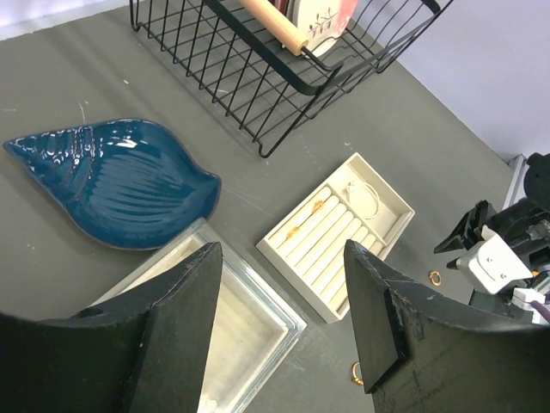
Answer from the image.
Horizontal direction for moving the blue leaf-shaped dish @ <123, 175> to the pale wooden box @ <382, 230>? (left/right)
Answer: Right
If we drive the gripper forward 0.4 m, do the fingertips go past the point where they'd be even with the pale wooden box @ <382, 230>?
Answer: Yes
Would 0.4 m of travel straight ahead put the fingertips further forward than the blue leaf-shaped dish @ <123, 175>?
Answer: Yes
